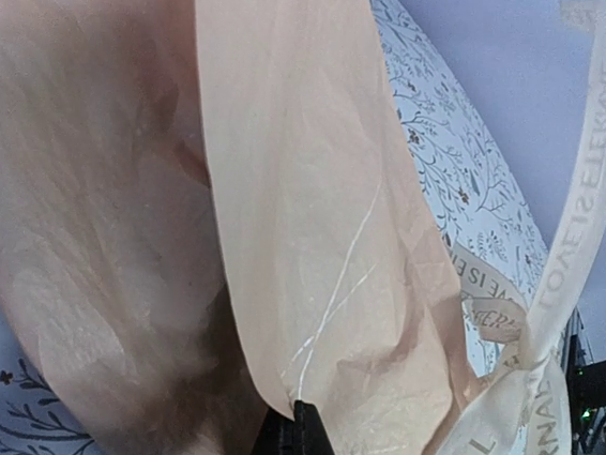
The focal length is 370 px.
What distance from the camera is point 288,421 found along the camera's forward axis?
8.1 centimetres

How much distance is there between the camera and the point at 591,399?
329mm

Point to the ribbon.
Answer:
(567, 228)

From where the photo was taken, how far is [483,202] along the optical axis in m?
0.35

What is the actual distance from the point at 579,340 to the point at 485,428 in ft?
1.67

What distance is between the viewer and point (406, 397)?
11.7cm

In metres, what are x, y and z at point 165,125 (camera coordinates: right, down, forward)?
(-0.048, -0.036, 0.117)

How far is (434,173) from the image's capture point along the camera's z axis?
287 millimetres

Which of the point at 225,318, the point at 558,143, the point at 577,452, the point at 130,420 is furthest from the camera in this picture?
the point at 558,143

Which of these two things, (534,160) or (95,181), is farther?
(534,160)

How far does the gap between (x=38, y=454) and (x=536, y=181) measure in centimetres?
64.4

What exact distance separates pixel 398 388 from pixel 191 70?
0.14 m

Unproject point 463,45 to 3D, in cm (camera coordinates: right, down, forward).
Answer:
(27.1, -30.6, 52.4)

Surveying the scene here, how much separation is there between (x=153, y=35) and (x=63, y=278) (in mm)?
95

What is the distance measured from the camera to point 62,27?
9.2 cm

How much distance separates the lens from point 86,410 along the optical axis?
0.08 m

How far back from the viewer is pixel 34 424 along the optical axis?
0.07 meters

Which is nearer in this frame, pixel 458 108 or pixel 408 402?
pixel 408 402
